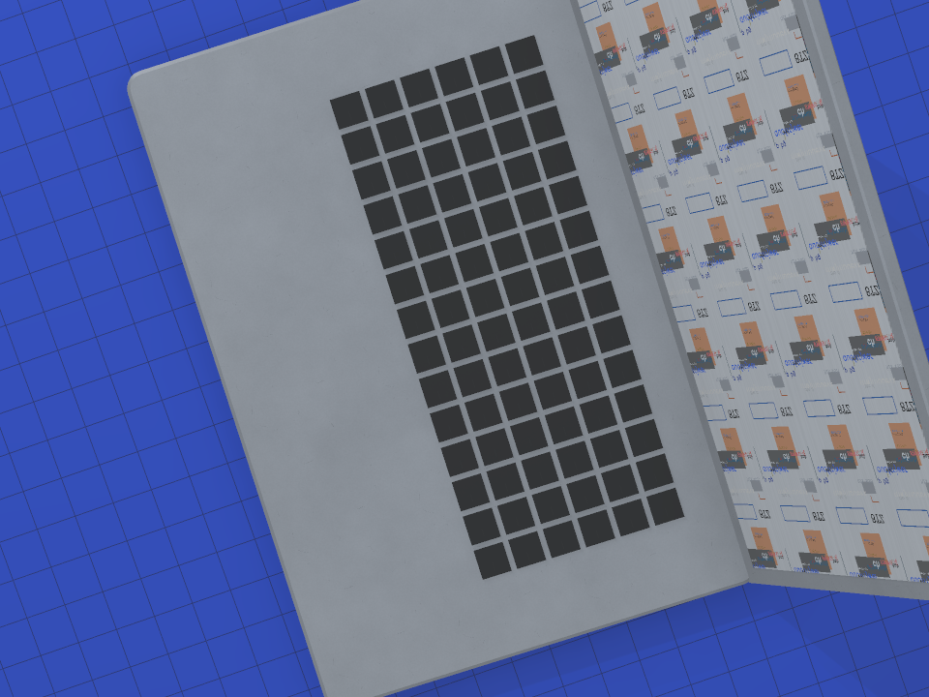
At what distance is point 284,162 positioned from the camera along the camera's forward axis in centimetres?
120.3

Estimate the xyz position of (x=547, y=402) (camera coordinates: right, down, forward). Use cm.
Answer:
(4.3, 2.8, 121.1)

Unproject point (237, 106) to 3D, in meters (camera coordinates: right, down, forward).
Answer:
(-0.118, -0.126, 1.201)

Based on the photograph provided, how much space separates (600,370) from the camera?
1.21m

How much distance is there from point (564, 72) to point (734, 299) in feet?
0.51

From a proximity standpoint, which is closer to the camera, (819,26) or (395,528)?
(819,26)

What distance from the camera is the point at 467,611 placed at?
1.22 meters

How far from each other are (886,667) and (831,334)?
25.1cm

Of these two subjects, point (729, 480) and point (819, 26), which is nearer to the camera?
point (819, 26)

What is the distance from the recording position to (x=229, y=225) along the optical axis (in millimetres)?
1206

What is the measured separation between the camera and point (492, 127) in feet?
3.94

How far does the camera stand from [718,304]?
45.43 inches

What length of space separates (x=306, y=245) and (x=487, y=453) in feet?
0.47

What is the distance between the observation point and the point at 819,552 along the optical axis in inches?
44.91

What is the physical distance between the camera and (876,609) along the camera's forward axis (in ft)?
4.04

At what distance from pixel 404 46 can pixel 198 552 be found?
0.29 metres

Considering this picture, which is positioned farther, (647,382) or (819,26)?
(647,382)

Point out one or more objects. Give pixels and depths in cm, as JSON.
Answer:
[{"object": "laptop", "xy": [546, 317], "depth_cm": 120.9}]
